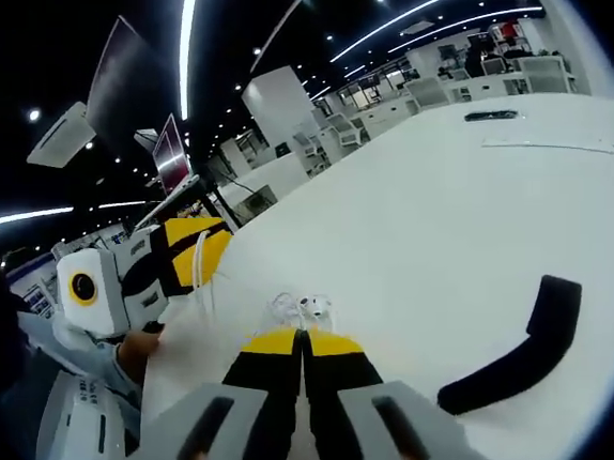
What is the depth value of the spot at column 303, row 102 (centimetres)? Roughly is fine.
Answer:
The camera is separated from the spot at column 303, row 102 by 430 cm.
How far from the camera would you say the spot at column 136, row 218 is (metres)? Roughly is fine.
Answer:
The spot at column 136, row 218 sits 4.66 m from the camera.
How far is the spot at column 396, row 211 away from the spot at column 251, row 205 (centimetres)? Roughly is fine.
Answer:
The spot at column 396, row 211 and the spot at column 251, row 205 sit about 245 cm from each other.
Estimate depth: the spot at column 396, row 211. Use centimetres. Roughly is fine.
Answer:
The spot at column 396, row 211 lies at roughly 25 cm from the camera.
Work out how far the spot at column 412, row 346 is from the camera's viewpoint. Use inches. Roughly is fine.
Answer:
The estimated depth of the spot at column 412, row 346 from the camera is 4 in.
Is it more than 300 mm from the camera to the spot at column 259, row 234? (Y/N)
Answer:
Y
